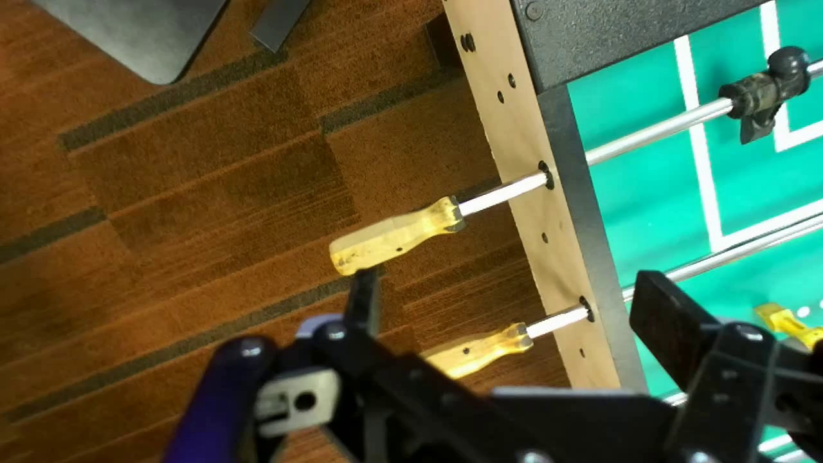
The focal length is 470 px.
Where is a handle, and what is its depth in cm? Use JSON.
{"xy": [361, 249], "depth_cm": 40.2}
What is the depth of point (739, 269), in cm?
57.8
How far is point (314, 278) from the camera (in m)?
1.260
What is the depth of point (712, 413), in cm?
8.1
